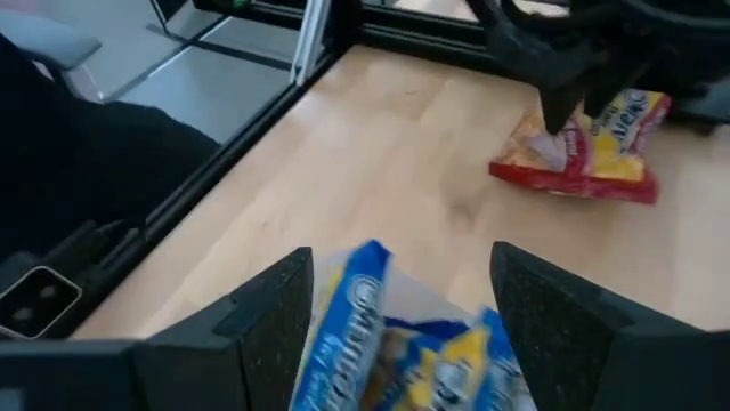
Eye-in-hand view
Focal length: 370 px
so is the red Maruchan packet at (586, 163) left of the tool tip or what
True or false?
False.
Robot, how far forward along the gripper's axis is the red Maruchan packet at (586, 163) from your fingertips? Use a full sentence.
The red Maruchan packet at (586, 163) lies ahead of the gripper tips, along the gripper axis, by 7.1 in.
